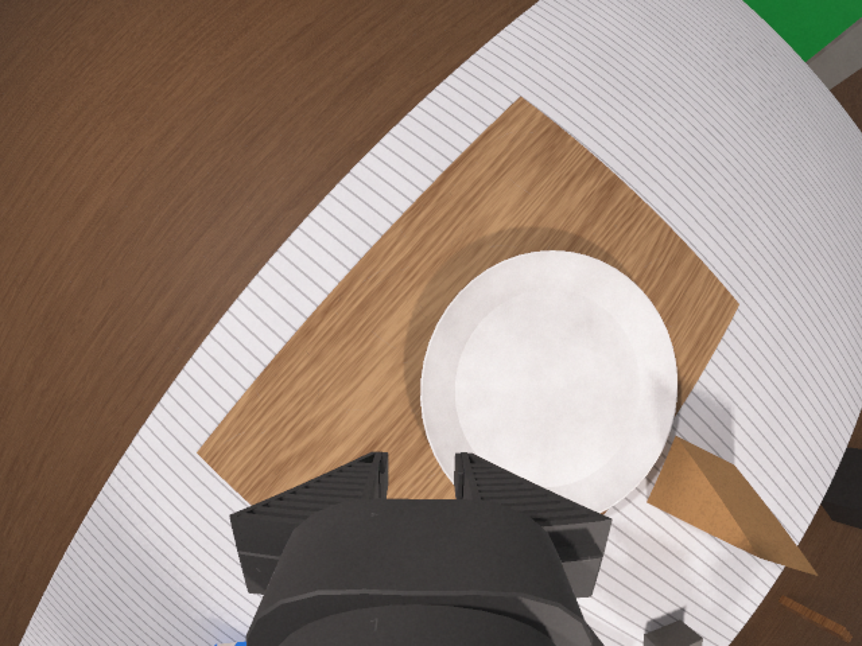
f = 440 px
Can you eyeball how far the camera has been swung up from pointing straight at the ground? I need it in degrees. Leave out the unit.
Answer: 7
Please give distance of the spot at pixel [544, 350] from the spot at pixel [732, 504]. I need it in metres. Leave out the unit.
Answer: 0.205
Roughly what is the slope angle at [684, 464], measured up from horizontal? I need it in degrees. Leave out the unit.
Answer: 90
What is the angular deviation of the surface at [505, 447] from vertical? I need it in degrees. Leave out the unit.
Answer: 90
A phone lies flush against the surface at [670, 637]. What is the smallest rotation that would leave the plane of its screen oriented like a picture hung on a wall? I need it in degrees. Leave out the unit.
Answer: 0
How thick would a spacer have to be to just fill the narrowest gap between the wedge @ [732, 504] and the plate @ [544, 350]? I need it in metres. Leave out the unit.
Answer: 0.028
